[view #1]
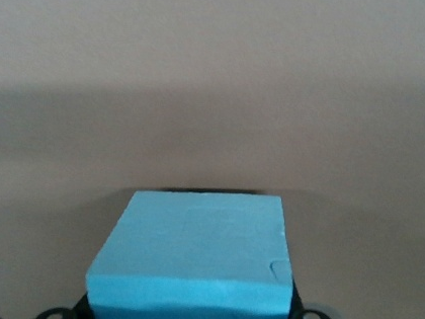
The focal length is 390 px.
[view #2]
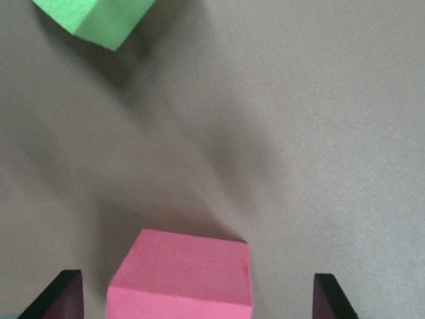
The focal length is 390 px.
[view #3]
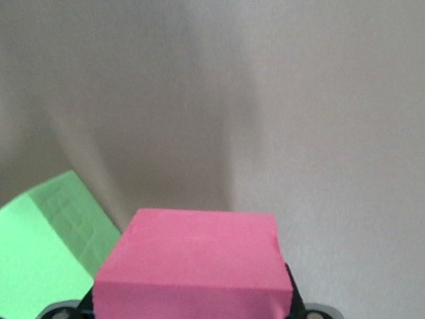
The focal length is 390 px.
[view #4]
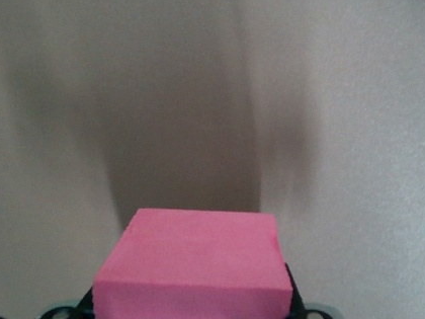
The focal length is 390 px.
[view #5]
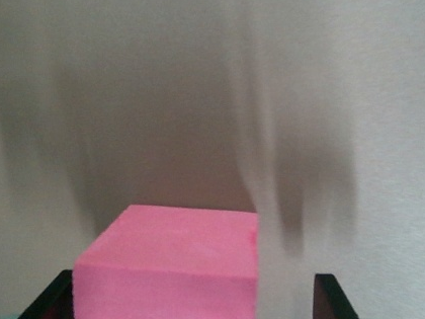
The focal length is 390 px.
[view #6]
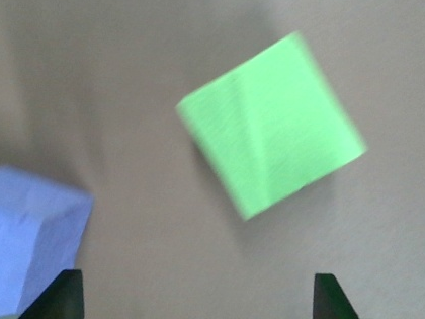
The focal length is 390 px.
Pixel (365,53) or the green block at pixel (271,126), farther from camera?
Pixel (365,53)
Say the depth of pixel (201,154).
Approx. 235 millimetres
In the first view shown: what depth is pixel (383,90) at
Approx. 160 millimetres
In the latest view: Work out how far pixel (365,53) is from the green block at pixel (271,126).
Approx. 90 millimetres
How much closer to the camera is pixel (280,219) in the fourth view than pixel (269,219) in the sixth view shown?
44 millimetres
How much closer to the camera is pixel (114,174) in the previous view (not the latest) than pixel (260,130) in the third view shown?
44 millimetres
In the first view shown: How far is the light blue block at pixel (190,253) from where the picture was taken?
Approx. 133 millimetres
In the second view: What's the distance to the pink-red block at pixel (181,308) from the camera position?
Approx. 152 millimetres
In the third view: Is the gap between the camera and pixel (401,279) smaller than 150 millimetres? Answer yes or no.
No
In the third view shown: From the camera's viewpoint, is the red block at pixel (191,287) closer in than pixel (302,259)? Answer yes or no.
Yes
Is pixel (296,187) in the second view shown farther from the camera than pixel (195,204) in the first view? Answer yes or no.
Yes
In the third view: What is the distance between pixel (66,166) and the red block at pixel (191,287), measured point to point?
Approx. 153 millimetres
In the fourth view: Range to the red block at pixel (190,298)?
Approx. 116 millimetres
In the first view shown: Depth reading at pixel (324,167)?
Approx. 174 millimetres
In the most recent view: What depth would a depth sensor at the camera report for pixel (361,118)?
Approx. 221 millimetres
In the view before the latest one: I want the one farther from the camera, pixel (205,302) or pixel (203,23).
Pixel (203,23)
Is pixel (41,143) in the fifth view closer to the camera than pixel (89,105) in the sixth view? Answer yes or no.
Yes
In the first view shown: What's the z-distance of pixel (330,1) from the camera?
Approx. 148 millimetres
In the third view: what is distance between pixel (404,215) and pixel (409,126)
Approx. 54 millimetres
